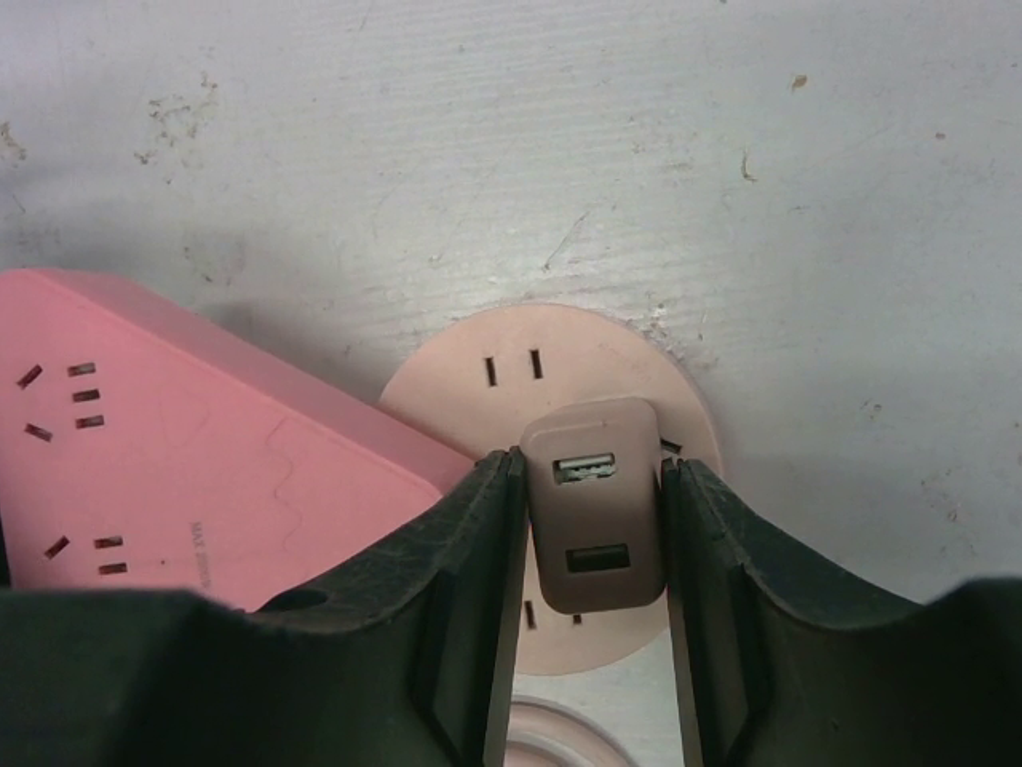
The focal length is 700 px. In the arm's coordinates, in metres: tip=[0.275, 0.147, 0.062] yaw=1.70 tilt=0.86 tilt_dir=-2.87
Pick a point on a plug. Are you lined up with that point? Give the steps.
Plug: at (591, 512)
Where the gripper would land if it went straight down: (593, 467)
Offset right in the image ≈ 0.002 m
Offset up in the image ≈ -0.006 m
Image right, in the arm's axes = (cos(yaw), sin(yaw)) = (cos(1.70), sin(1.70)) = (-0.129, 0.992)
Image up, in the arm's axes = (-sin(yaw), cos(yaw)) = (-0.992, -0.129)
Move = offset right × image right + offset up × image up = 0.002 × (-0.129, 0.992) + (-0.006) × (-0.992, -0.129) = (0.006, 0.003) m
New position = tip + move = (0.275, 0.147) + (0.006, 0.003) = (0.281, 0.150) m
Length of the move = √(0.006² + 0.003²) = 0.007 m
Lined up (within 0.02 m)? 0.007 < 0.02, so yes
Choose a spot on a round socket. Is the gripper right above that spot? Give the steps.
Round socket: at (591, 344)
Where the gripper would land if it went straight down: (593, 467)
Offset right in the image ≈ -0.008 m
Offset up in the image ≈ 0.028 m
Image right, in the arm's axes = (cos(yaw), sin(yaw)) = (cos(1.70), sin(1.70)) = (-0.129, 0.992)
Image up, in the arm's axes = (-sin(yaw), cos(yaw)) = (-0.992, -0.129)
Move = offset right × image right + offset up × image up = -0.008 × (-0.129, 0.992) + 0.028 × (-0.992, -0.129) = (-0.027, -0.012) m
New position = tip + move = (0.275, 0.147) + (-0.027, -0.012) = (0.248, 0.135) m
Length of the move = √((-0.027)² + (-0.012)²) = 0.030 m
Lined up (within 0.02 m)? 0.030 ≥ 0.02, so no
